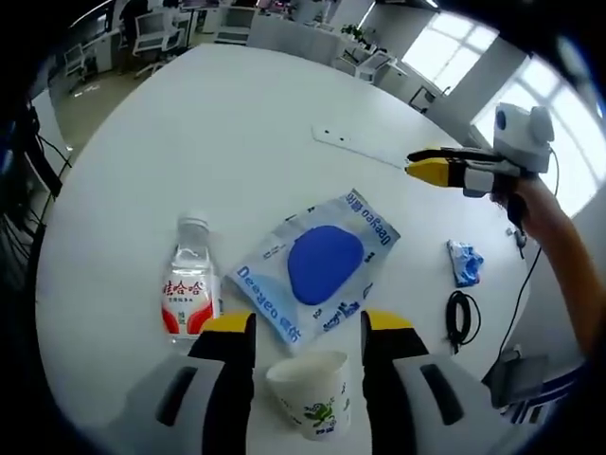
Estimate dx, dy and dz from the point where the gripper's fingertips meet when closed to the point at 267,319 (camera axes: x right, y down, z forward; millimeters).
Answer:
(-39, 45, 59)

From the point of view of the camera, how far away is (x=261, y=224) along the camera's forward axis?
0.758 ft

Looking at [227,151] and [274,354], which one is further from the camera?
[227,151]

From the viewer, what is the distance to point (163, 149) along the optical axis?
22.3cm

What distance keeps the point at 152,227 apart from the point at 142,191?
0.190 ft

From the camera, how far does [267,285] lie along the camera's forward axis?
7.36 inches

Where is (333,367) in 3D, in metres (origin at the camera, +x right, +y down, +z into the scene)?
(0.021, 0.119, 0.136)

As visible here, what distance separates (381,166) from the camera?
0.386 metres

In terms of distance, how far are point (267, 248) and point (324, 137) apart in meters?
0.255

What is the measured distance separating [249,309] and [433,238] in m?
0.358

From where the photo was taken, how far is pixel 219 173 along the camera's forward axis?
0.788 feet

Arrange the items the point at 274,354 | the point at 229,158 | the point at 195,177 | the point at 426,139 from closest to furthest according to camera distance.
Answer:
the point at 274,354 < the point at 195,177 < the point at 229,158 < the point at 426,139

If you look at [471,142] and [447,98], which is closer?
[471,142]

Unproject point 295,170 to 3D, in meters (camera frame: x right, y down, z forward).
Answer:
(-0.019, -0.082, 0.290)

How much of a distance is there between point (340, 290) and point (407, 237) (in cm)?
17.5

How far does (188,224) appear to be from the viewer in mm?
156

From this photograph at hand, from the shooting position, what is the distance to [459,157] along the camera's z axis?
183 mm

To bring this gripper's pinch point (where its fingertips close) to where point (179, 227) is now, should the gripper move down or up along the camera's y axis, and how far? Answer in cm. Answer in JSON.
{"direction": "up", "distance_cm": 4.8}

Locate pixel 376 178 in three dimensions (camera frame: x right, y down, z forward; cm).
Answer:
(12.9, -8.9, 35.7)

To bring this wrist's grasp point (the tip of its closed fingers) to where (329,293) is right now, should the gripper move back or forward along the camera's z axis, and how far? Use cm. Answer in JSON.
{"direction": "forward", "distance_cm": 8.8}

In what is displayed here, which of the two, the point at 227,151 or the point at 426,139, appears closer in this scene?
the point at 227,151

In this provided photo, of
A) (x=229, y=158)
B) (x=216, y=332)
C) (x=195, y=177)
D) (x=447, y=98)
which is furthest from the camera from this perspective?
(x=447, y=98)

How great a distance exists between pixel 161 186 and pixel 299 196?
189mm

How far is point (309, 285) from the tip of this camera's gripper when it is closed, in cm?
8.3

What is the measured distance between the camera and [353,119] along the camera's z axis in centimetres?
44.9

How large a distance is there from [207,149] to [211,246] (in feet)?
0.497

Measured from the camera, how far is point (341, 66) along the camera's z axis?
1766mm
